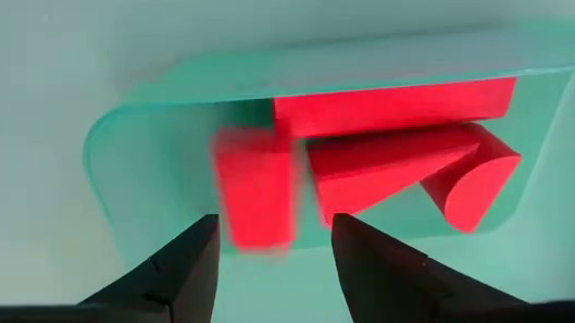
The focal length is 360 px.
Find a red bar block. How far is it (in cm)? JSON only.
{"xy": [387, 109], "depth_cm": 12.1}
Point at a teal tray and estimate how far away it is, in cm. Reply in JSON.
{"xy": [280, 318], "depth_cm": 22.0}
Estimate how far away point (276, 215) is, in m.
0.14
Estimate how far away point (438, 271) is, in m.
0.07
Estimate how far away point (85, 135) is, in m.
0.15
